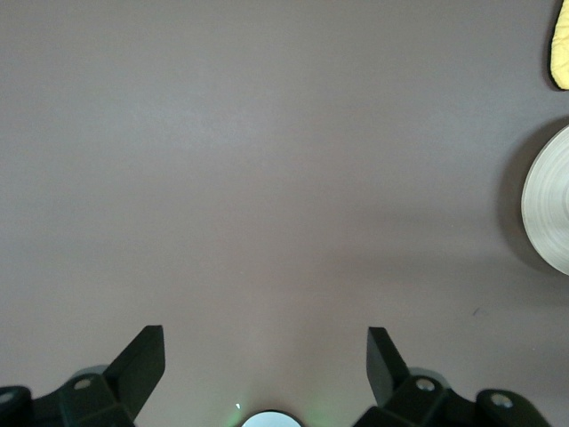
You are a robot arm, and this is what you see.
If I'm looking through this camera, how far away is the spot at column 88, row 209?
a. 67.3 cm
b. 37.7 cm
a. 67.3 cm
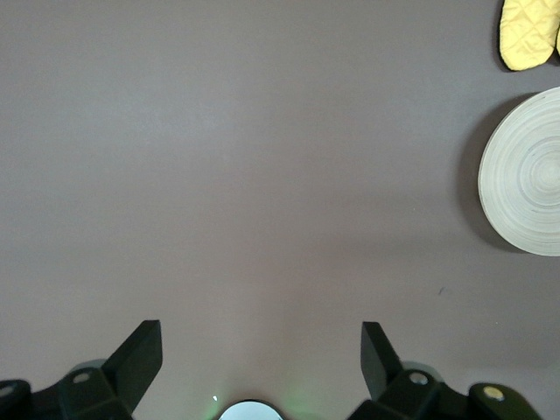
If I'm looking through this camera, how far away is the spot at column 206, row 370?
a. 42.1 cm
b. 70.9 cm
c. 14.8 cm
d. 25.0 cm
b. 70.9 cm
